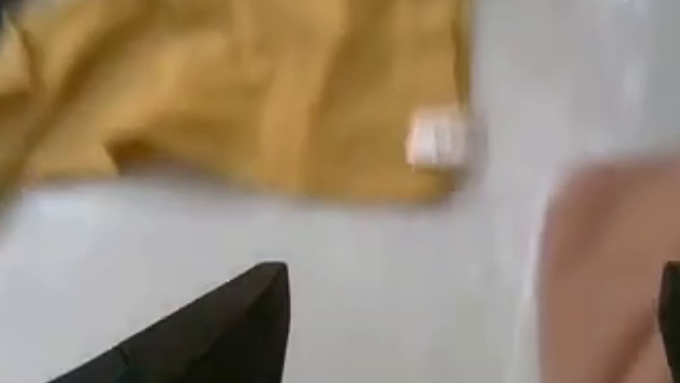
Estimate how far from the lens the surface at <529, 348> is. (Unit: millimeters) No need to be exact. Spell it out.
Three hundred sixty millimetres.
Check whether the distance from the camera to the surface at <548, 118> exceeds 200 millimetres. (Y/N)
Y.
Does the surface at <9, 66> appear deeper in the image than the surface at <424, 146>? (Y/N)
Y.
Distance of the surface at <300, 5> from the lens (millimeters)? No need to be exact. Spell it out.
Four hundred sixty-six millimetres.
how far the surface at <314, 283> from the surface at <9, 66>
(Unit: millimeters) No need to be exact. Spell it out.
Two hundred sixty-eight millimetres.
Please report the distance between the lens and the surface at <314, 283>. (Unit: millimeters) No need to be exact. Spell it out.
Four hundred eight millimetres.
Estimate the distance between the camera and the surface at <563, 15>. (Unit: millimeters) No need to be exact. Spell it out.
Four hundred forty millimetres.
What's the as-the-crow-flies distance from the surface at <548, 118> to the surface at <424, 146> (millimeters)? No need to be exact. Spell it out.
Eighty millimetres.
